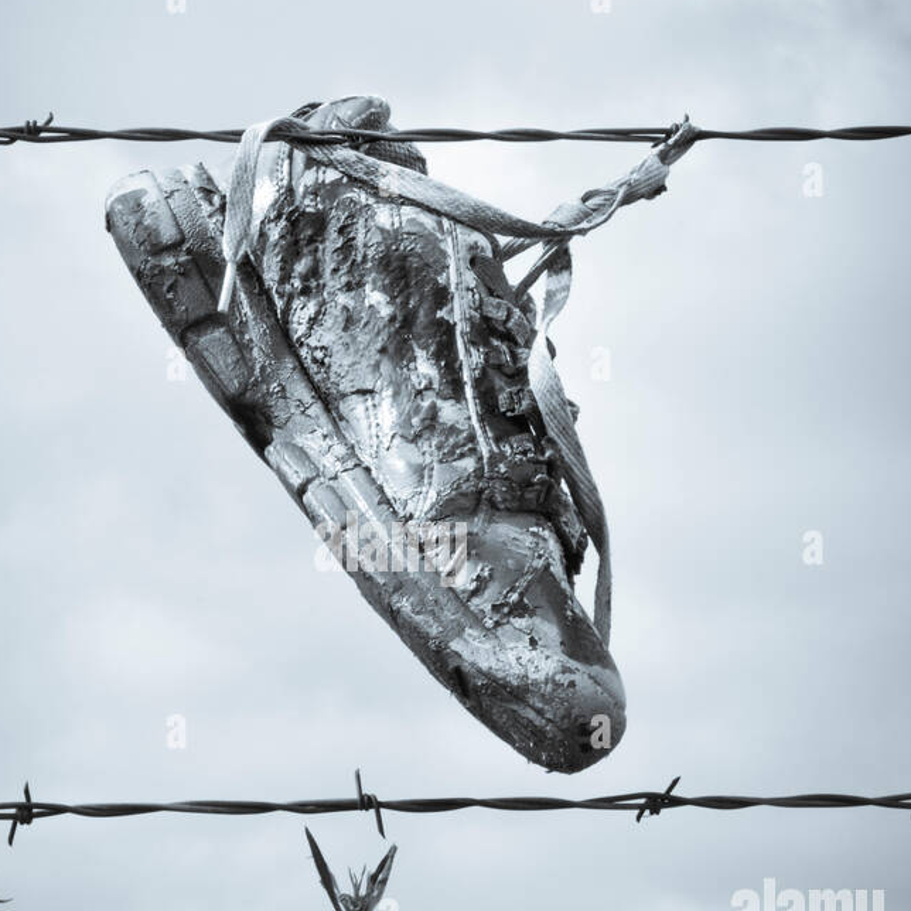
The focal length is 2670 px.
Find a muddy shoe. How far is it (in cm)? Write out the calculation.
Pixel: (408, 398)
Opposite edges: (248, 132), (608, 746)
Size in pixels = √((608 - 248)² + (746 - 132)²) = 712 px
Actual size ≈ 26.0 cm
Distance = focal length · actual size / size in pixels = 2670 · 26.0 / 712 = 97.5 cm
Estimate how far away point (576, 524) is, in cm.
96.9
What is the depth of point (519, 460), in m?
0.958
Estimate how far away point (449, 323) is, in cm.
98.0
